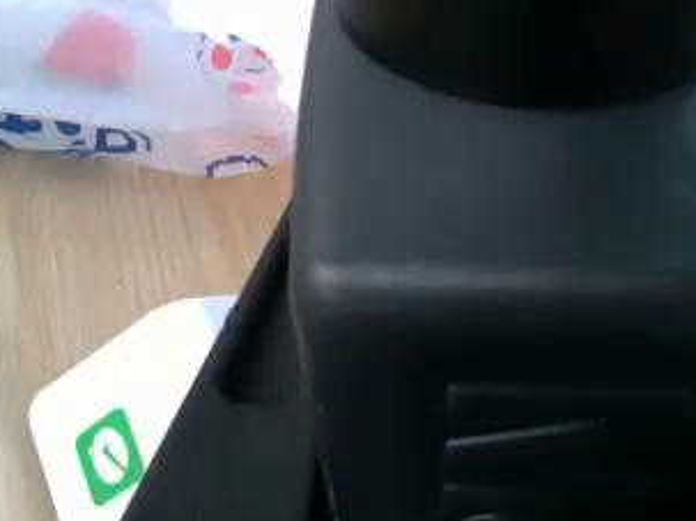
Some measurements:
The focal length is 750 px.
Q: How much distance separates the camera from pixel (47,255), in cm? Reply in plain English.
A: In this image, the depth of pixel (47,255) is roughly 23.9 cm.
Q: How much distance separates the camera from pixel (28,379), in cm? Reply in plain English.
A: In this image, the depth of pixel (28,379) is roughly 20.9 cm.
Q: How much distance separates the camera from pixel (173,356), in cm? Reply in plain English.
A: In this image, the depth of pixel (173,356) is roughly 17.7 cm.
